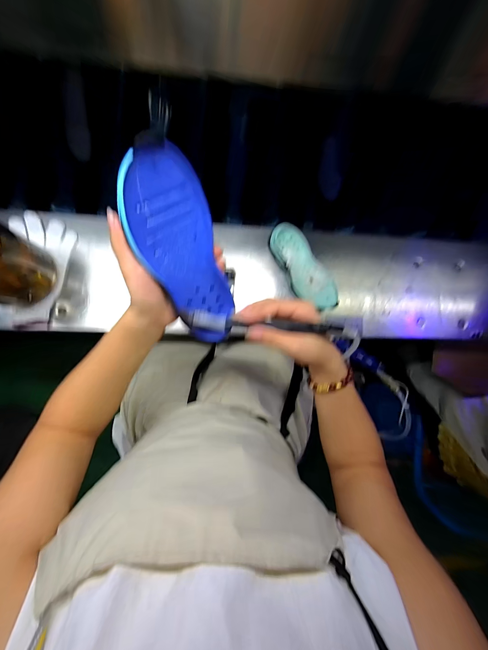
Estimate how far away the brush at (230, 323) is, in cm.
28.3
